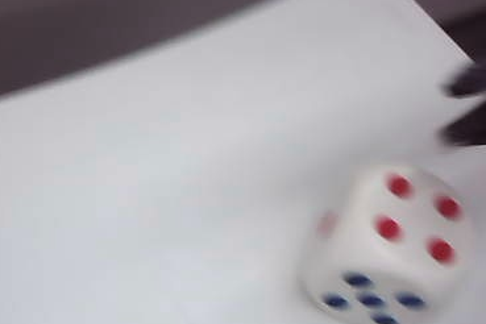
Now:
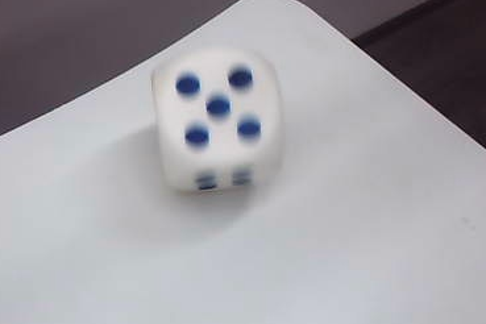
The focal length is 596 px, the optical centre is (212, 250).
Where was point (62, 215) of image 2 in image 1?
[143, 156]
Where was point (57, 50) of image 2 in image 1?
[138, 3]
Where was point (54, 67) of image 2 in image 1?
[133, 20]
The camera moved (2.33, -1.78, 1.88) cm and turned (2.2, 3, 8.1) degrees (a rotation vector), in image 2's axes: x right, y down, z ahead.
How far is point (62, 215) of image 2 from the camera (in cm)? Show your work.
In image 1: (143, 156)
Lens distortion: small
With the camera's turn undone = (143, 156) rotated by (-2.2, -3, -8.1) degrees = (101, 191)
Parallax in x = 101 - 62 = 39 px
Pixels from centre = 101 - 212 = -111 px
Depth = (focal length * move right - pixels from centre * move ahead) / parallax = (596 * 2.33 - (-111) * 1.88) / 39 = (1388.68 - (-208.68)) / 39 = 1597.36 / 39 = 41.0 cm
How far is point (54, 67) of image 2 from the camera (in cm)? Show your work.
In image 1: (133, 20)
Lens distortion: small
With the camera's turn undone = (133, 20) rotated by (-2.2, -3, -8.1) degrees = (72, 59)
Parallax in x = 72 - 54 = 18 px
Pixels from centre = 72 - 212 = -140 px
Depth = (focal length * move right - pixels from centre * move ahead) / parallax = (596 * 2.33 - (-140) * 1.88) / 18 = (1388.68 - (-263.2)) / 18 = 1651.88 / 18 = 91.8 cm
